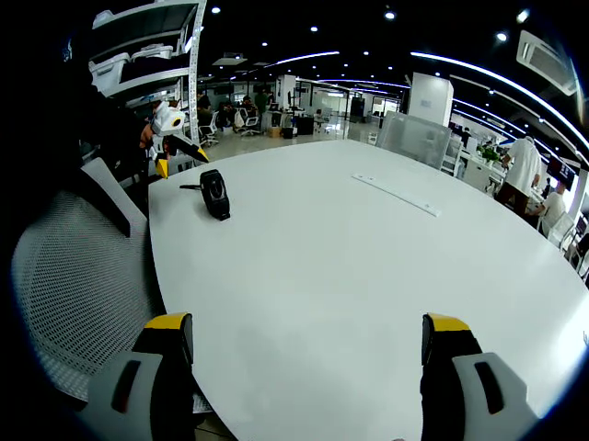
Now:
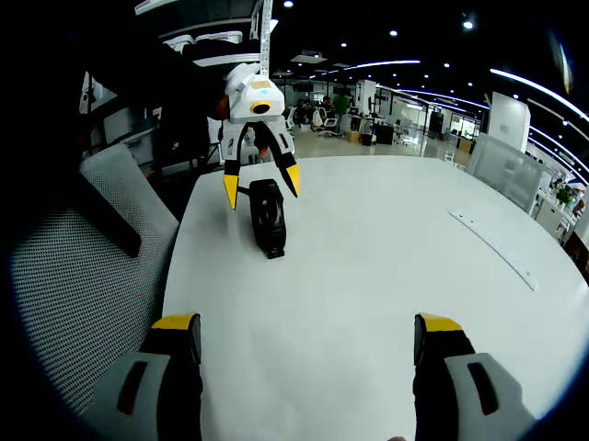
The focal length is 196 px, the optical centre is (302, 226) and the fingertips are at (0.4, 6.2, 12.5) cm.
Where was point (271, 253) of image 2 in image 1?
[222, 216]
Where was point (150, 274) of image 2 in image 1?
[137, 255]
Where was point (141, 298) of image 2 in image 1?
[135, 279]
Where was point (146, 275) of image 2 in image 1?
[136, 256]
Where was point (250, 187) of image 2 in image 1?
[201, 177]
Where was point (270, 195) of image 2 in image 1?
[216, 177]
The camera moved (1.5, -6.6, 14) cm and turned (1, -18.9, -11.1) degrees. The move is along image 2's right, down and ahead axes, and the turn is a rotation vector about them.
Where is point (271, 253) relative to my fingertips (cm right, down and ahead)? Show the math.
Match in image 1: (222, 216)
Lens distortion: small
With the camera's turn undone = (222, 216) rotated by (-1, 18.9, 11.1) degrees = (293, 212)
Shift in y = 212 - 253 = -41 px
Pixels from centre = 212 - 226 = -14 px
Depth = (focal length * move down - pixels from centre * move ahead) / shift = (196 * (-6.6) - (-14) * 14) / (-41) = (-1293.6 - (-196)) / (-41) = -1097.6 / (-41) = 26.8 cm
Right of the camera = (x - centre x) * depth / focal length = (271 - 302) * 26.8 / 196 = -4.2 cm
Down from the camera = (y - centre y) * depth / focal length = (253 - 226) * 26.8 / 196 = 3.7 cm
From the fingertips = (right, down, depth) - fingertips = (-4.2, 3.7, 26.8) - (0.4, 6.2, 12.5) = (-4.6, -2.5, 14.3) cm
Between the fingers? no
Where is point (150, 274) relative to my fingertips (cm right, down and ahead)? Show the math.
Match in image 1: (137, 255)
Lens distortion: too large to triangulate
Estimated depth ≈ 21.9 cm
Right of the camera ≈ -22.5 cm
Down from the camera ≈ 7.1 cm
From the fingertips = (right, down, depth) - fingertips = (-22.5, 7.1, 21.9) - (0.4, 6.2, 12.5) = (-22.9, 0.9, 9.4) cm
Between the fingers? no
